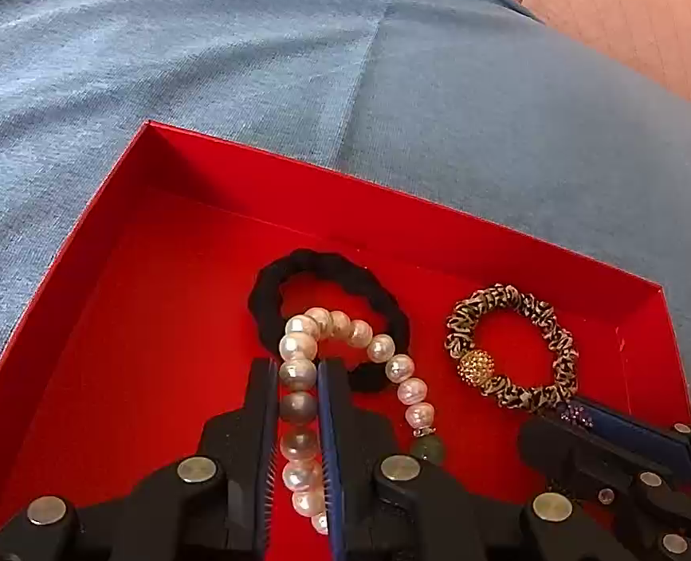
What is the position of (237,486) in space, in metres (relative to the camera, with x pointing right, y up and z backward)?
(-0.018, -0.036, -0.078)

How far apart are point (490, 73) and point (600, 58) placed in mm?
230

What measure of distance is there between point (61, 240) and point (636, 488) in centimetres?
20.6

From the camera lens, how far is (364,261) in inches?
7.64

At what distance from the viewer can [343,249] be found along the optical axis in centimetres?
19.5

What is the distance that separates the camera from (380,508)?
77mm

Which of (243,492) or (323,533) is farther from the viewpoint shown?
(323,533)

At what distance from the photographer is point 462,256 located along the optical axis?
7.63 inches

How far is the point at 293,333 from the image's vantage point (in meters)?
0.137

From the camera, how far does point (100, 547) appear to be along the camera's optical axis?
0.063 metres

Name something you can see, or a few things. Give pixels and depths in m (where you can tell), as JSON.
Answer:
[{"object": "leopard-print scrunchie", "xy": [551, 319], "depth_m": 0.197}, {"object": "red tray", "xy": [160, 319], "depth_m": 0.156}, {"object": "pearl bracelet", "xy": [406, 392]}, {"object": "black hair tie", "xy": [303, 263]}]

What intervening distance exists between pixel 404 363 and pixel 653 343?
0.126 meters

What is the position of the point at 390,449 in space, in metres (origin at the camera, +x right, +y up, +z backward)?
(0.009, -0.033, -0.091)

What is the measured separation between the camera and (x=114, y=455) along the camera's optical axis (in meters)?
0.127

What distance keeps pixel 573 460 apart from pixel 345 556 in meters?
0.090

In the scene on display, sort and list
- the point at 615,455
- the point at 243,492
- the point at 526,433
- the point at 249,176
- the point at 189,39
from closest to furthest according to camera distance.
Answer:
the point at 243,492
the point at 615,455
the point at 526,433
the point at 249,176
the point at 189,39

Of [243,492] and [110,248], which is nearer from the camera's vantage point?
[243,492]

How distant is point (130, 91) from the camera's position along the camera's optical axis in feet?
0.697
